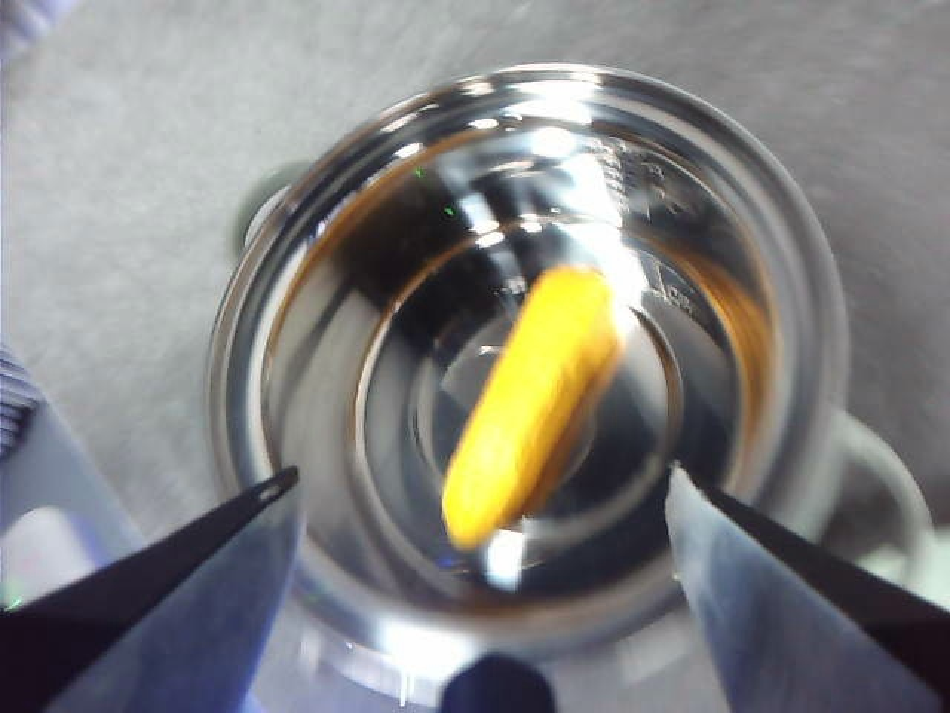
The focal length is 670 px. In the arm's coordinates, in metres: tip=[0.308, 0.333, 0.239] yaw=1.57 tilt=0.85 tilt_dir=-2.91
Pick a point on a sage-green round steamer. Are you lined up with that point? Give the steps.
Sage-green round steamer: pixel (349, 312)
Going straight down, the gripper lands at: (599, 601)
Error right in the picture ~ -0.105 m
Error up in the picture ~ 0.127 m
Picture right, in the arm's axes = (cos(yaw), sin(yaw)) = (cos(1.57), sin(1.57)) = (0.001, 1.000)
Picture up, in the arm's axes = (-sin(yaw), cos(yaw)) = (-1.000, 0.001)
Move = error right * picture right + error up * picture up = -0.105 * (0.001, 1.000) + 0.127 * (-1.000, 0.001) = (-0.127, -0.105) m
Goal = tip + move = (0.308, 0.333) + (-0.127, -0.105) = (0.181, 0.228) m
Distance to move = sqrt((-0.127)**2 + (-0.105)**2) = 0.165 m
Lined up (within 0.02 m)? 0.165 >= 0.02, so no
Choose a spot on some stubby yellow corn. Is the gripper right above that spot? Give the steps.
Stubby yellow corn: pixel (532, 401)
Going straight down, the gripper lands at: (599, 601)
Error right in the picture ~ -0.013 m
Error up in the picture ~ 0.069 m
Picture right, in the arm's axes = (cos(yaw), sin(yaw)) = (cos(1.57), sin(1.57)) = (0.001, 1.000)
Picture up, in the arm's axes = (-sin(yaw), cos(yaw)) = (-1.000, 0.001)
Move = error right * picture right + error up * picture up = -0.013 * (0.001, 1.000) + 0.069 * (-1.000, 0.001) = (-0.069, -0.013) m
Goal = tip + move = (0.308, 0.333) + (-0.069, -0.013) = (0.239, 0.320) m
Distance to move = sqrt((-0.069)**2 + (-0.013)**2) = 0.070 m
Lined up (within 0.02 m)? 0.070 >= 0.02, so no
